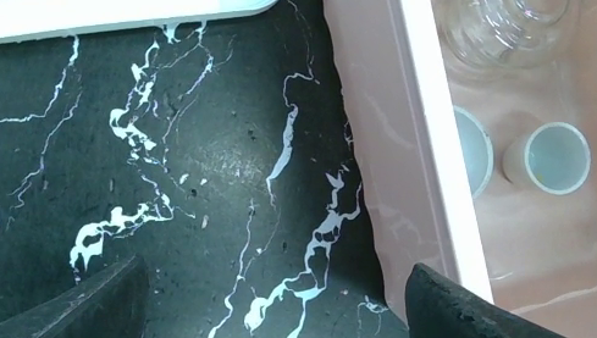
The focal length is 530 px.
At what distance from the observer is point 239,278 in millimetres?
313

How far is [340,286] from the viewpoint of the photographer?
0.33m

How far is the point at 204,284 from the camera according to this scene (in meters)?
0.31

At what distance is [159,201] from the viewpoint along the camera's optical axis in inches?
12.03

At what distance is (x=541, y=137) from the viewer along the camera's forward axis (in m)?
0.34

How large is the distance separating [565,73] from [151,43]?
0.909 ft

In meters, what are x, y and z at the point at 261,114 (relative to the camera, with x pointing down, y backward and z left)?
(-0.033, -0.325, 0.022)

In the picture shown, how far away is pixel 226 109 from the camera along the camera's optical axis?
0.32 m

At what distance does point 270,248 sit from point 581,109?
0.23 metres

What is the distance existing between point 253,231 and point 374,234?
0.253ft

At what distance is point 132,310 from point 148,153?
0.19 meters

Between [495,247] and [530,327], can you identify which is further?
[495,247]

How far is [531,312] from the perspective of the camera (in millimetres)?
315

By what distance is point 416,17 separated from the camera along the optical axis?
0.19 m

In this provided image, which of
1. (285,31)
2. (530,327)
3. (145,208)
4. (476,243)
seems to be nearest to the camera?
(530,327)

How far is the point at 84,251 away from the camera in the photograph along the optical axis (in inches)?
11.53

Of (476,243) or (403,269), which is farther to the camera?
(403,269)

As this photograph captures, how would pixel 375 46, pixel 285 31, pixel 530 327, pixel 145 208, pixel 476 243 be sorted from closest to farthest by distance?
1. pixel 530 327
2. pixel 476 243
3. pixel 375 46
4. pixel 145 208
5. pixel 285 31

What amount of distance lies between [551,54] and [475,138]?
0.209ft

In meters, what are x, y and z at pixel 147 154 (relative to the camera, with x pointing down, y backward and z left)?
(-0.008, -0.306, 0.088)

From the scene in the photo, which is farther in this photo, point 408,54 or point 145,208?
point 145,208

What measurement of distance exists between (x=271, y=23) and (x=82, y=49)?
0.370ft

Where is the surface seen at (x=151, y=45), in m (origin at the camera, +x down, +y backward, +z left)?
(-0.072, -0.312, 0.086)
